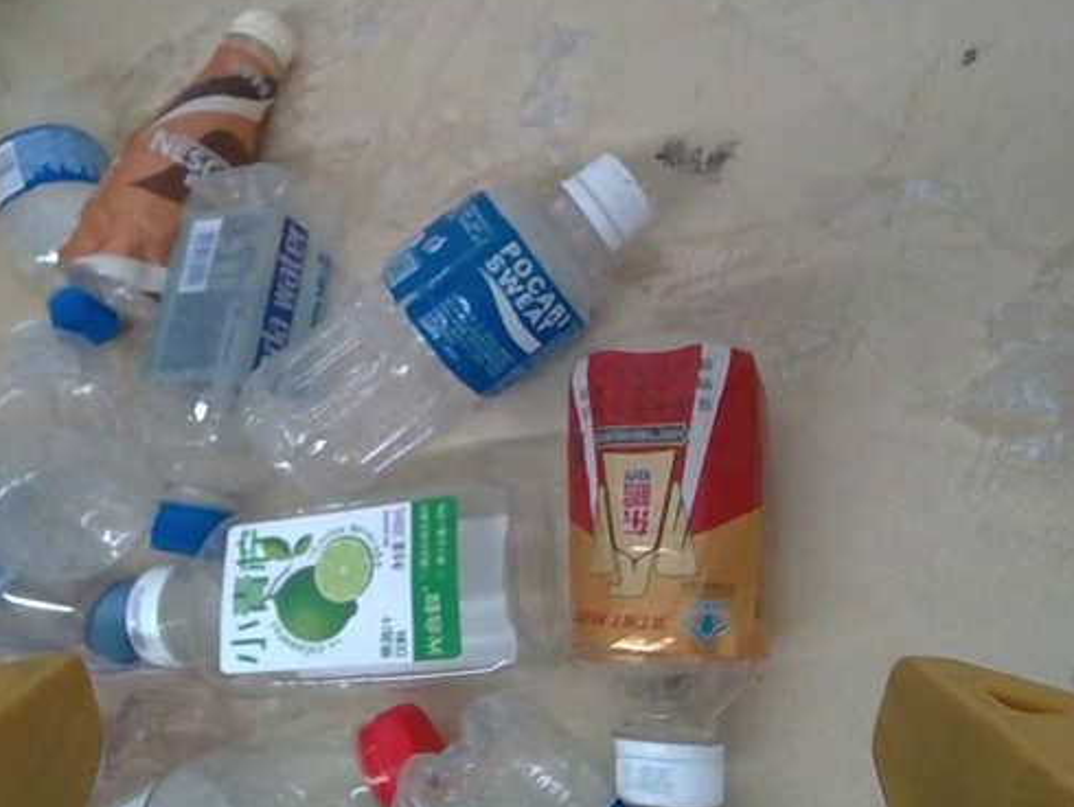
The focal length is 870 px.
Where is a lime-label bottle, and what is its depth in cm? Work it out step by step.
Pixel: (332, 588)
Edge pixels: (297, 515), (308, 679)
Apparent size = sqrt((308 - 297)^2 + (679 - 515)^2) = 164 px
Actual size: about 5.6 cm
Distance from the camera = focal length * actual size / apparent size = 870 * 5.6 / 164 = 29.7 cm
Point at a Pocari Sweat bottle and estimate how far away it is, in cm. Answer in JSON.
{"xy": [485, 292], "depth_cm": 28.5}
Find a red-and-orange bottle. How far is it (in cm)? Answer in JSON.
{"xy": [665, 498], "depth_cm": 23.9}
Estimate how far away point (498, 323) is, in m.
0.288
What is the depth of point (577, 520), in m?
0.257
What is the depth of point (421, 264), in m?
0.293
